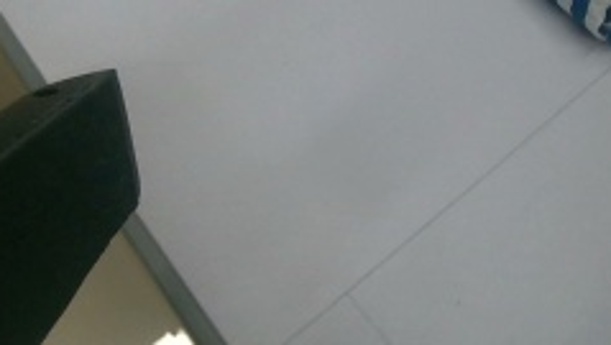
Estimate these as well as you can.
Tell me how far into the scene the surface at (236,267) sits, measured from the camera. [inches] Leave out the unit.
8.5
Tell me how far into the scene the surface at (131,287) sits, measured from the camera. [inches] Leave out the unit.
8.3
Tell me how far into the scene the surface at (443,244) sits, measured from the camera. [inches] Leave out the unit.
8.7
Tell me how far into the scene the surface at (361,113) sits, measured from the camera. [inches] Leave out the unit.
9.7
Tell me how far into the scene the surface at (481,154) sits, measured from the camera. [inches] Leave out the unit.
9.3
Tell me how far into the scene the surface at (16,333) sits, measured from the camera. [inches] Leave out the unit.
2.7
